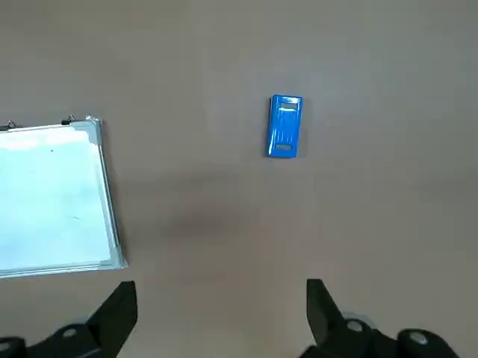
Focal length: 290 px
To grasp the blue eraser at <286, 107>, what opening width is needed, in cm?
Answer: Roughly 5.5 centimetres
